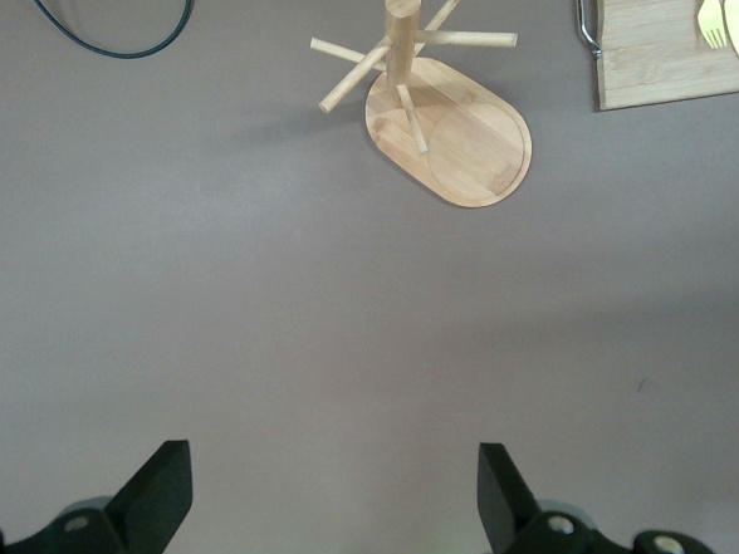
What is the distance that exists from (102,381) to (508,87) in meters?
0.668

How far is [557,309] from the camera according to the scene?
0.633 metres

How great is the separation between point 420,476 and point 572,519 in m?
0.608

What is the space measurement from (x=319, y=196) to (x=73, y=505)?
0.578 metres

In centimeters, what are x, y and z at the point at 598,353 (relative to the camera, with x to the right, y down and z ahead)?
(30.1, 10.1, 63.8)

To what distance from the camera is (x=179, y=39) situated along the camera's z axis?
613 millimetres

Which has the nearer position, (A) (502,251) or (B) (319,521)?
(A) (502,251)

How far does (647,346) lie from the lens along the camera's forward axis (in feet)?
2.079

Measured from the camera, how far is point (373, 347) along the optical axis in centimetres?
65.0

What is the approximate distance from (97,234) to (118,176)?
8.3 cm

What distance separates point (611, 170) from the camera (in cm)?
61.1

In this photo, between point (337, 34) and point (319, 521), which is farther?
point (319, 521)

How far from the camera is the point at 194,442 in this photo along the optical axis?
2.224 ft

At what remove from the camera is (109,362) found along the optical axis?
667 mm

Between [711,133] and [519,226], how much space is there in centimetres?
25.6

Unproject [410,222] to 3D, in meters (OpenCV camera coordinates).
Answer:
(0.052, -0.069, 0.629)

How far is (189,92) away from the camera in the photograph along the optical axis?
2.034 ft

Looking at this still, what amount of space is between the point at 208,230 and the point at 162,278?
9.1 cm

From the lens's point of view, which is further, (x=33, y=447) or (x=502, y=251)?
(x=33, y=447)

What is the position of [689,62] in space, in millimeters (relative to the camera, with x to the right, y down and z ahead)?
(376, -253, 577)

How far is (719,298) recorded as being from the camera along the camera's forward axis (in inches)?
24.53
